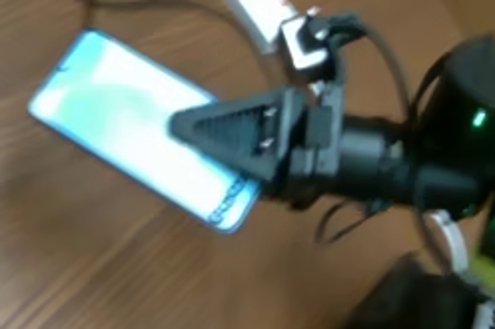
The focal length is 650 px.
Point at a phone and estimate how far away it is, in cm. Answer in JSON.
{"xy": [108, 98], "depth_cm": 43.9}
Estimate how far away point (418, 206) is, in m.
0.42
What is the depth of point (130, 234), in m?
0.60
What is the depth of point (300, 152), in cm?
39.0
